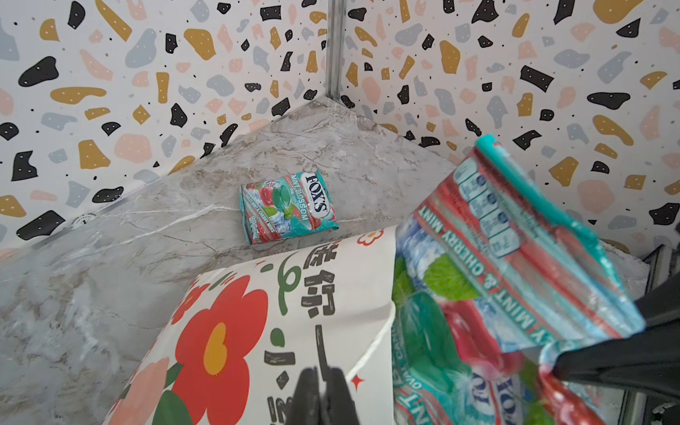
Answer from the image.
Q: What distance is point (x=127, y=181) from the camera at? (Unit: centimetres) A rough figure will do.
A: roughly 56 centimetres
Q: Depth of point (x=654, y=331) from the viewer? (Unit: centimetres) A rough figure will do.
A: roughly 11 centimetres
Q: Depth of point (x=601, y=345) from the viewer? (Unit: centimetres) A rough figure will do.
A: roughly 12 centimetres
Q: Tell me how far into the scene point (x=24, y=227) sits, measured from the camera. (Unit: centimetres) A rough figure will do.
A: roughly 47 centimetres
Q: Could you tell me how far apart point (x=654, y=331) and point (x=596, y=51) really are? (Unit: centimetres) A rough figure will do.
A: roughly 56 centimetres
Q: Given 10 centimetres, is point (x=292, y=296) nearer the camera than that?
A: nope
